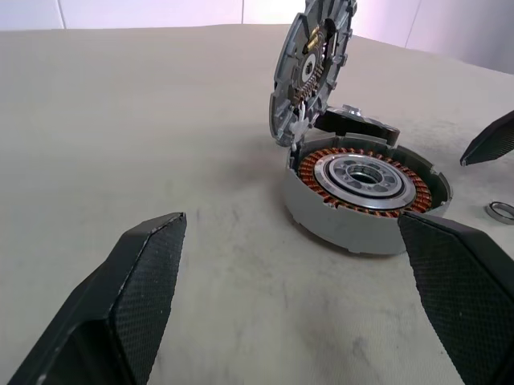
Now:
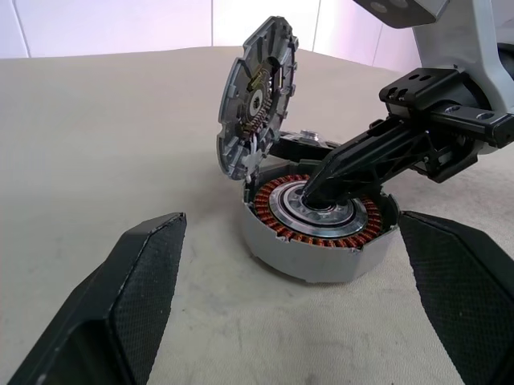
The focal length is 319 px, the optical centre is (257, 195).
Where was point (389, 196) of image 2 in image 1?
[440, 174]
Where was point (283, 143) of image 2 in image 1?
[328, 116]
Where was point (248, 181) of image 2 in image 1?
[293, 149]
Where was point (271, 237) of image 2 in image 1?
[318, 202]
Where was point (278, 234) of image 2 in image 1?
[324, 200]
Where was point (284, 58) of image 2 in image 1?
[341, 22]
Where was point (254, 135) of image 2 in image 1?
[303, 103]
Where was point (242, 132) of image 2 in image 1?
[293, 97]
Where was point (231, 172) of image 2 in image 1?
[280, 136]
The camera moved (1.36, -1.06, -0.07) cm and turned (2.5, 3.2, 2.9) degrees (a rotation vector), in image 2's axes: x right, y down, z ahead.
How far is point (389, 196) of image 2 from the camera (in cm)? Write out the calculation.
In image 1: (440, 174)
Lens distortion: small
Without the rotation = (440, 174) rotated by (-2.5, -3.2, -2.9) degrees = (416, 180)
Shift in x = 416 − 389 = 27 px
Pixels from centre = 416 − 257 = 159 px
Depth = (focal length × move right − pixels from centre × move ahead) / shift = (319 × 1.36 − 159 × (-0.07)) / 27 = (433.84 − (-11.13)) / 27 = 444.97 / 27 = 16.5 cm
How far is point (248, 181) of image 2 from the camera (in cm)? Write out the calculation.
In image 1: (293, 149)
Lens distortion: small
Without the rotation = (293, 149) rotated by (-2.5, -3.2, -2.9) degrees = (273, 162)
Shift in x = 273 − 248 = 25 px
Pixels from centre = 273 − 257 = 16 px
Depth = (focal length × move right − pixels from centre × move ahead) / shift = (319 × 1.36 − 16 × (-0.07)) / 25 = (433.84 − (-1.12)) / 25 = 434.96 / 25 = 17.4 cm
